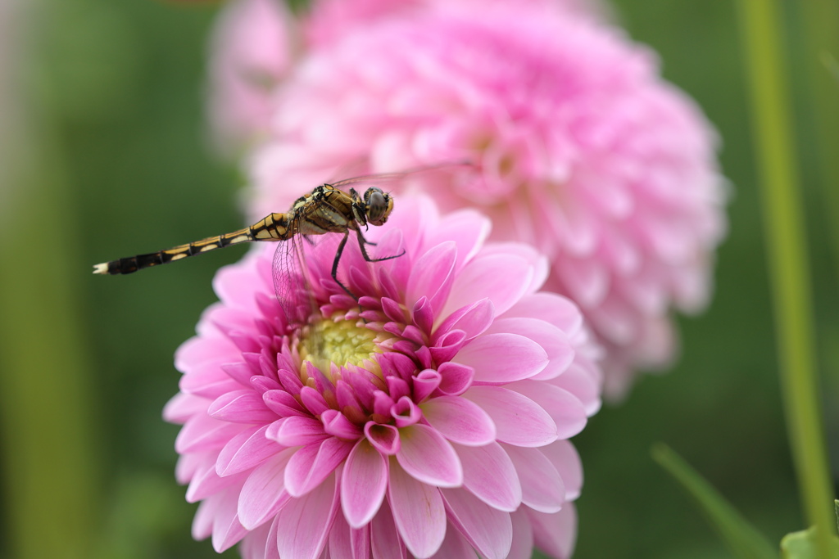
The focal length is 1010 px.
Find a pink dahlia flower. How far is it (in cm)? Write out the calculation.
Position in the image: (527, 153)
Edge pixels: (312, 53), (714, 244)
Span in the image = sqrt((714 - 312)**2 + (244 - 53)**2) = 445 px
True span ~ 7.3 cm
Depth = focal length * true span / span in the image = 1010 * 7.3 / 445 = 16.6 cm
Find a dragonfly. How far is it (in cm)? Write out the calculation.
Position in the image: (289, 229)
Edge pixels: (93, 272), (392, 206)
Span in the image = sqrt((392 - 93)**2 + (272 - 206)**2) = 306 px
True span ~ 4.0 cm
Depth = focal length * true span / span in the image = 1010 * 4.0 / 306 = 13.2 cm
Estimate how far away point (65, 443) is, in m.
0.212
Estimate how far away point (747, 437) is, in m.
0.214
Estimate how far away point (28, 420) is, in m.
0.218
